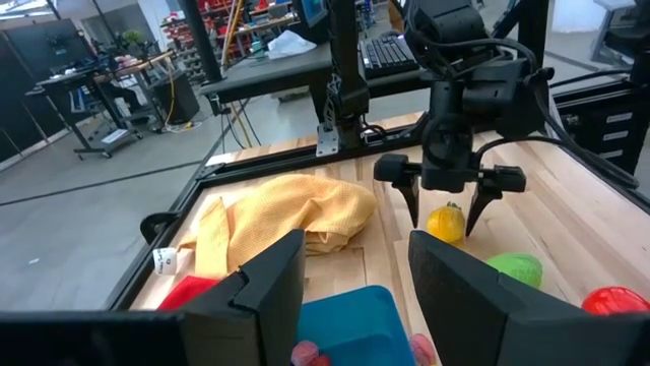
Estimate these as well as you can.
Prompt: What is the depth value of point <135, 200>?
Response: approx. 130.4 inches

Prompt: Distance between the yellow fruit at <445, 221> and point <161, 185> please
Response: approx. 140.3 inches

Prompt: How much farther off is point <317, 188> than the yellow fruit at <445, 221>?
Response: approx. 4.8 inches

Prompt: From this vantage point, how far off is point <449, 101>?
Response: approx. 14.9 inches

